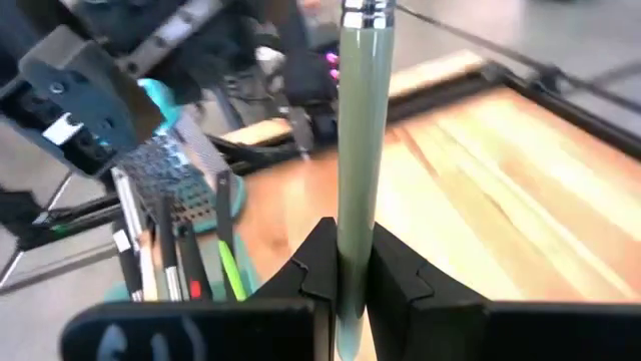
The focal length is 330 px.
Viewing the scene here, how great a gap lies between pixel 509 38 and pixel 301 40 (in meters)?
2.794

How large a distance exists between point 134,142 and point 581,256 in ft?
1.447

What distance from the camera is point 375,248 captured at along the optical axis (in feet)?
0.271

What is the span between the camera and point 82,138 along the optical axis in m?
0.167

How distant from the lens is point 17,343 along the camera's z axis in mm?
1561

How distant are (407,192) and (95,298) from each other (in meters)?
1.820

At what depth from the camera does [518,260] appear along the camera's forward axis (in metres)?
0.369

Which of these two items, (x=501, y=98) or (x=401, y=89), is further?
(x=401, y=89)

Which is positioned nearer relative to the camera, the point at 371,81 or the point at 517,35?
the point at 371,81

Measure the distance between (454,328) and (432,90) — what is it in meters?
0.688

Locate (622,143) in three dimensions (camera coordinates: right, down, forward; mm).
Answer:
(418, -49, 442)

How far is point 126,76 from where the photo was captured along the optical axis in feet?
0.527

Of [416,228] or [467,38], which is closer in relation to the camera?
[416,228]

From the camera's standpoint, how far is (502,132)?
535mm

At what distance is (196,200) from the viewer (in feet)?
1.643

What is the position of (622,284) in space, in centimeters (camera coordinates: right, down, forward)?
(30.5, 10.5, 32.3)

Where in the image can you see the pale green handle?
(356,215)

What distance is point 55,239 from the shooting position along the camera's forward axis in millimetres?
648
